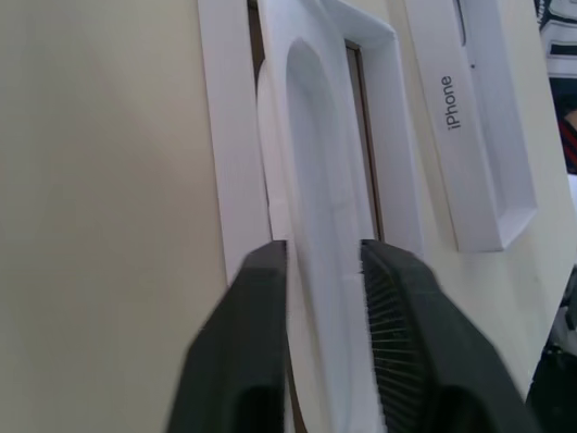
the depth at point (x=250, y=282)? about 75 mm
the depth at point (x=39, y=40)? about 93 mm
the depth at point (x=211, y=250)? about 120 mm
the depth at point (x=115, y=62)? about 105 mm
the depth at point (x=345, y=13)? about 164 mm
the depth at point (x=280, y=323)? about 66 mm
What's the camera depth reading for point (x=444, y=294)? about 73 mm
